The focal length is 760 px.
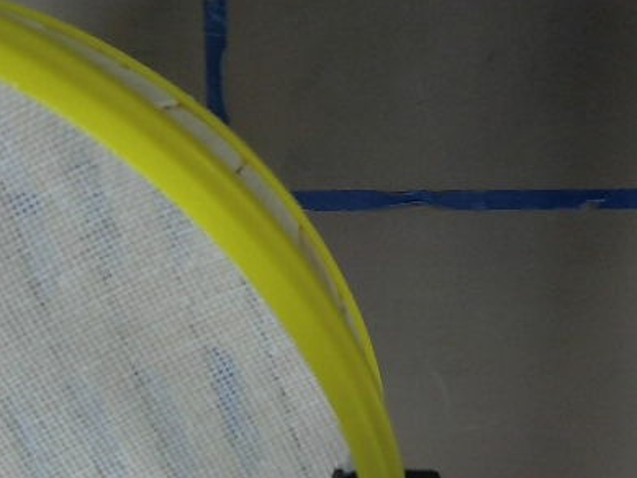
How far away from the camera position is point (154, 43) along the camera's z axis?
0.337 meters

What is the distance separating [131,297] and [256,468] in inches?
1.81

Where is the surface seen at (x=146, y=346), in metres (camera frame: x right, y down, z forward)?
(-0.037, 0.023, 0.164)

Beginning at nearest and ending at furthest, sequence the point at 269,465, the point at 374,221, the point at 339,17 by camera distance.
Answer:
the point at 269,465 → the point at 339,17 → the point at 374,221

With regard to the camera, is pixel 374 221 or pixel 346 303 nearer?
pixel 346 303

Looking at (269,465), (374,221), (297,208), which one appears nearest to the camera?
(297,208)

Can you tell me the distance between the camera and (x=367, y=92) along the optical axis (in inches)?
13.60

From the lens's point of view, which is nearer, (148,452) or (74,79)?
(74,79)

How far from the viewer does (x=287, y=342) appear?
0.154 metres

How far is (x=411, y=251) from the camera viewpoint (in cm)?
36.7

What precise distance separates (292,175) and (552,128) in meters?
0.124

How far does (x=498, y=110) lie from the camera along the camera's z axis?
0.349m

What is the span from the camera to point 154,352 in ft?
0.536

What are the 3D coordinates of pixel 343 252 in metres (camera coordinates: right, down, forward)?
(0.012, 0.007, 0.366)

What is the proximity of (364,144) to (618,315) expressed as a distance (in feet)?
0.512

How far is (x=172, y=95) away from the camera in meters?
0.124

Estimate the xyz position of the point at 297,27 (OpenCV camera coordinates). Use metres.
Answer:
(-0.009, -0.094, 0.337)

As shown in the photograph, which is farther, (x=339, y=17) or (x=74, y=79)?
(x=339, y=17)

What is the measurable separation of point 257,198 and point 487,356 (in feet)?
0.945

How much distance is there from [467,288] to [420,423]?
3.03 inches

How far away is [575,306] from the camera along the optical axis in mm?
377

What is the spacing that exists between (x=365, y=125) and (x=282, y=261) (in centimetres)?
23.9

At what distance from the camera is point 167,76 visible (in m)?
0.341
